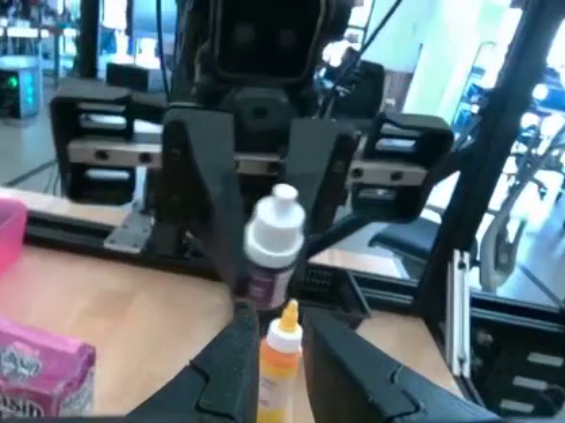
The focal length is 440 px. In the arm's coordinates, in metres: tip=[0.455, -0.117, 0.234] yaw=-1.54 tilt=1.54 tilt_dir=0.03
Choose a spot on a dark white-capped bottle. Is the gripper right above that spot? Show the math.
Dark white-capped bottle: at (275, 229)
Where the gripper would land: below the image
Error right in the image ≈ -0.001 m
Error up in the image ≈ 0.028 m
Image right, in the arm's axes = (cos(yaw), sin(yaw)) = (cos(-1.54), sin(-1.54)) = (0.031, -1.000)
Image up, in the arm's axes = (-sin(yaw), cos(yaw)) = (1.000, 0.031)
Move = error right · image right + error up · image up = -0.001 · (0.031, -1.000) + 0.028 · (1.000, 0.031) = (0.028, 0.002) m
Goal = tip + move = (0.455, -0.117) + (0.028, 0.002) = (0.483, -0.115) m
Length of the move = √(0.028² + 0.002²) = 0.028 m
Lined up (within 0.02 m)? 0.028 ≥ 0.02, so no
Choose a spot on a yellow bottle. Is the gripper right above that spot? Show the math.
Yellow bottle: at (280, 345)
Where the gripper would land: below the image
Error right in the image ≈ 0.048 m
Error up in the image ≈ 0.199 m
Image right, in the arm's axes = (cos(yaw), sin(yaw)) = (cos(-1.54), sin(-1.54)) = (0.031, -1.000)
Image up, in the arm's axes = (-sin(yaw), cos(yaw)) = (1.000, 0.031)
Move = error right · image right + error up · image up = 0.048 · (0.031, -1.000) + 0.199 · (1.000, 0.031) = (0.200, -0.042) m
Goal = tip + move = (0.455, -0.117) + (0.200, -0.042) = (0.655, -0.159) m
Length of the move = √(0.200² + (-0.042)²) = 0.204 m
Lined up (within 0.02 m)? 0.204 ≥ 0.02, so no
